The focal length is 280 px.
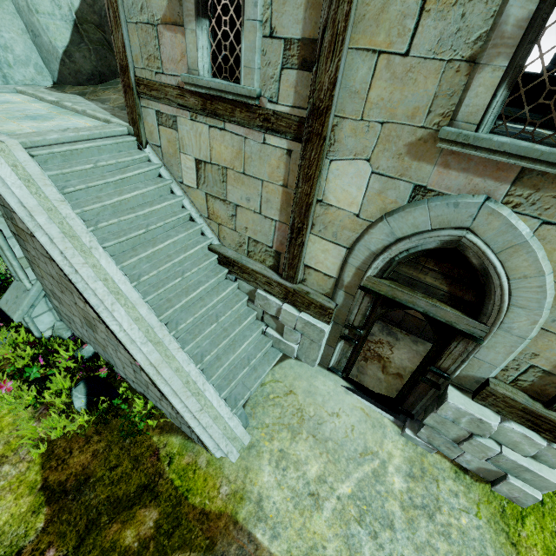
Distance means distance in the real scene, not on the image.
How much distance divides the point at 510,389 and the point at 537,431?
651mm

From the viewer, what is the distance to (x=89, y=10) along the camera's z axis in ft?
24.6

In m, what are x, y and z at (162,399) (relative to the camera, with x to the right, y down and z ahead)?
(-1.94, 2.03, 4.65)

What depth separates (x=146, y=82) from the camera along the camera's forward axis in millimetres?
4965

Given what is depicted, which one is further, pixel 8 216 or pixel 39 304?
pixel 39 304

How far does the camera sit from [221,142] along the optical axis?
4.73m

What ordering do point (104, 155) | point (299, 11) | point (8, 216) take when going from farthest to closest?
point (104, 155) → point (8, 216) → point (299, 11)

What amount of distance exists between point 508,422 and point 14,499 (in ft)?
23.5

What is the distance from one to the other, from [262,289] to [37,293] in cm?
438

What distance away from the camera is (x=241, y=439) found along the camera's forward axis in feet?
15.8

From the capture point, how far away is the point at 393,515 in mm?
4289

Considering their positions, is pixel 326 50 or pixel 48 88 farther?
pixel 48 88

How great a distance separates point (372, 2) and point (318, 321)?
435 cm

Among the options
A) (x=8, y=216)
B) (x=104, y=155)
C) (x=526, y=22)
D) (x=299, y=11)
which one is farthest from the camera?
(x=104, y=155)

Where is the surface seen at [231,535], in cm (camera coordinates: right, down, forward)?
(-65, 362, 391)

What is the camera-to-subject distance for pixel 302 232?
461 cm

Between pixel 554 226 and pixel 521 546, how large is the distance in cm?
476

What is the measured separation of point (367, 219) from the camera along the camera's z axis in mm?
4008

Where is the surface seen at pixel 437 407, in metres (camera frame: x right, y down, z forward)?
(2.57, 2.08, 4.49)

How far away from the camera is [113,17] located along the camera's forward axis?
4590mm

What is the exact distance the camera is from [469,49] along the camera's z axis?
266 centimetres

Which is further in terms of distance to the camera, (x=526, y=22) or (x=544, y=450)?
(x=544, y=450)

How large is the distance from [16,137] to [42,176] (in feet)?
3.09
